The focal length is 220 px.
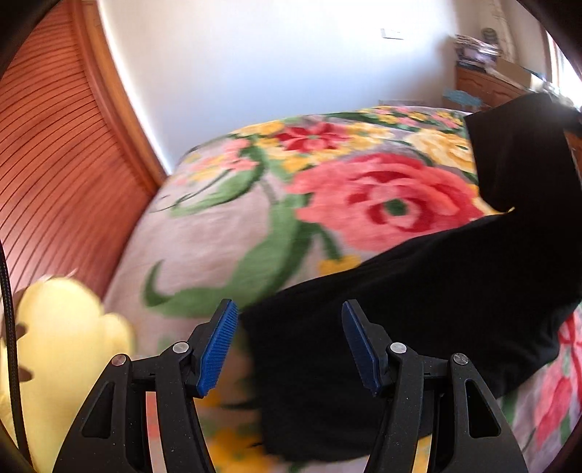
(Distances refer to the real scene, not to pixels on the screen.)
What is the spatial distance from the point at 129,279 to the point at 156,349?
15.0cm

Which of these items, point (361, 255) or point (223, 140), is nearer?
point (361, 255)

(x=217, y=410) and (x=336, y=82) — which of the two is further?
(x=336, y=82)

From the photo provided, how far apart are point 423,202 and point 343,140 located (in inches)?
13.01

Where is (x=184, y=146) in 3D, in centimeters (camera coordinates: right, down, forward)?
(-74.2, -71.1, 134.4)

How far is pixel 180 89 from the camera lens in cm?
106.2

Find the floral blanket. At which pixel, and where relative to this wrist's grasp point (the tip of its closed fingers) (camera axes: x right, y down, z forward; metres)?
(236,226), offset (-0.100, -0.077, 0.282)

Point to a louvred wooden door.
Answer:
(61, 152)

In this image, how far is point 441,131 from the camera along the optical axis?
0.561 meters

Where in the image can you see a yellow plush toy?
[66, 349]

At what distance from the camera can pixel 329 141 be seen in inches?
23.50

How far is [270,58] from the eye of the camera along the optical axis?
1.002 m

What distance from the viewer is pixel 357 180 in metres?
0.451

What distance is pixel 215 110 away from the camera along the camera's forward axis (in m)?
1.202

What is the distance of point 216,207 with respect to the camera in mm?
454

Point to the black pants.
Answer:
[418, 291]

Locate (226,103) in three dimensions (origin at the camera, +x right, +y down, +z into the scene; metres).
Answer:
(-0.408, -0.921, 1.178)

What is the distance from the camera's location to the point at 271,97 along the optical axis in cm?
118.2

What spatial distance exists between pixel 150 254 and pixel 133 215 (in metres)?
0.397

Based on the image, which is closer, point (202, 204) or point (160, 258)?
point (160, 258)

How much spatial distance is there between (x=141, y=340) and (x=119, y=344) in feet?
0.132
